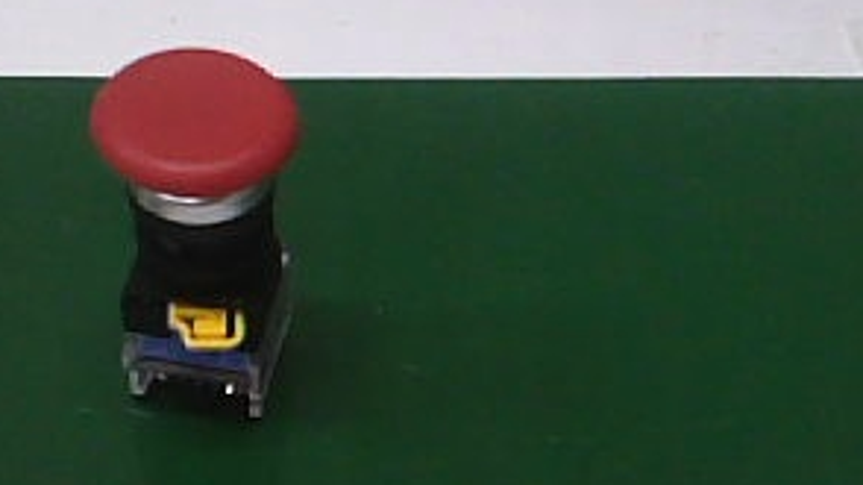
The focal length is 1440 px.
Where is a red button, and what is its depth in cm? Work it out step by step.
Position in the image: (198, 124)
Opposite edges: (92, 121), (297, 121)
Size in the image = 297 - 92 = 205 px
Real size: about 3.8 cm
Distance from the camera = focal length * real size / size in the image = 1440 * 3.8 / 205 = 26.7 cm
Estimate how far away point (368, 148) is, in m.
0.37
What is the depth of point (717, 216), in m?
0.37
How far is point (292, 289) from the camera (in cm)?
33.8
